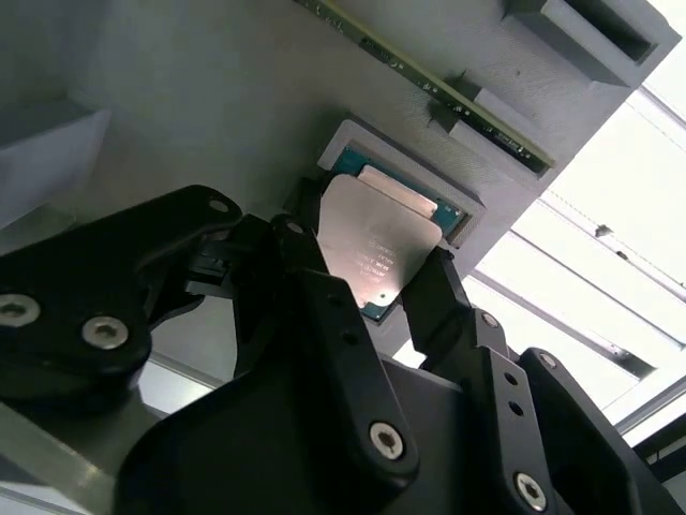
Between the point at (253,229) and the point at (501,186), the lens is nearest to the point at (253,229).
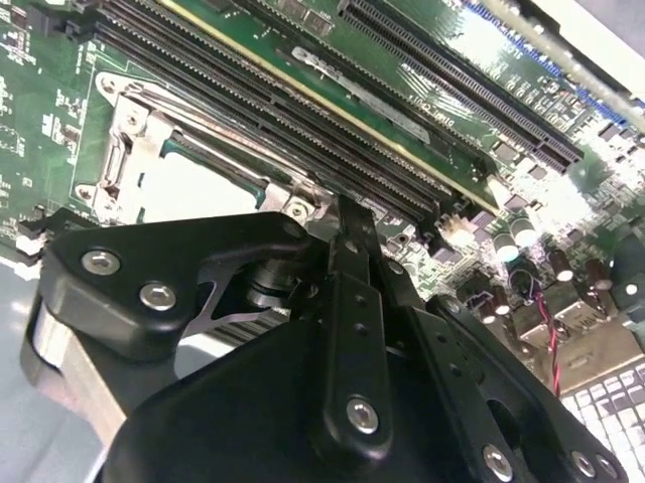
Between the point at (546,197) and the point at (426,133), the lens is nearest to the point at (426,133).
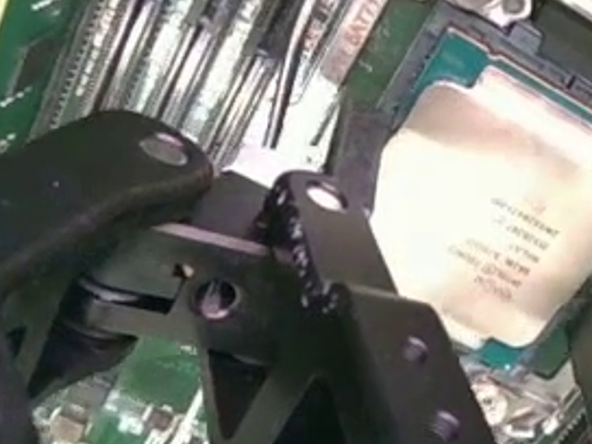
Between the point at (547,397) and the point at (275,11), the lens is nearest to the point at (275,11).
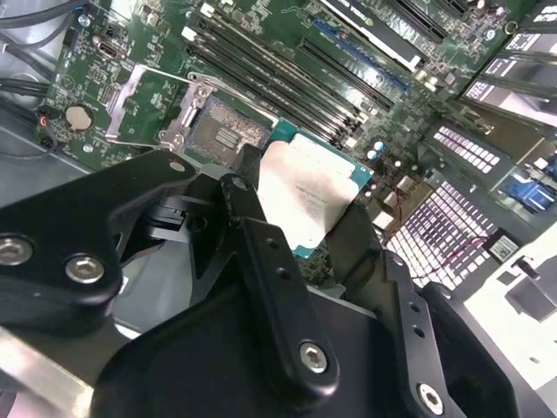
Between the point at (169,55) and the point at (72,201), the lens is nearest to the point at (72,201).
